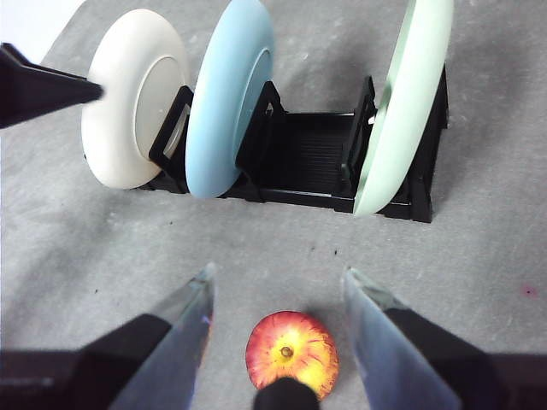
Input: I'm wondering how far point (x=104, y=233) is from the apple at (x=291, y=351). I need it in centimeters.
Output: 33.8
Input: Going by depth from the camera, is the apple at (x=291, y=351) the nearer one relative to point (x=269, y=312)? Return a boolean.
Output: true
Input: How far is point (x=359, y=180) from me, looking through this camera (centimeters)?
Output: 38.4
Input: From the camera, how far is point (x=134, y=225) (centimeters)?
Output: 50.2
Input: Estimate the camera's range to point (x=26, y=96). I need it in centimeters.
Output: 27.9
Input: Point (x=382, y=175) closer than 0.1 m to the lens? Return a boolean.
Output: false
